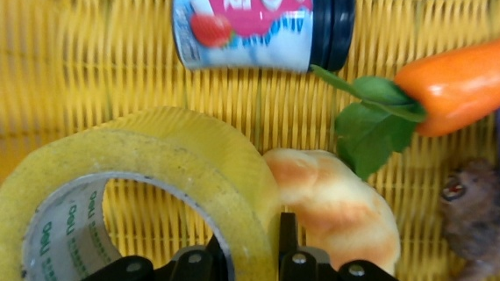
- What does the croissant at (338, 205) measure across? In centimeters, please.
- 4.5 cm
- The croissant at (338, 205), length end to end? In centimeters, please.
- 8.8 cm
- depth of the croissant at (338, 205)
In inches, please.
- 6.8 in
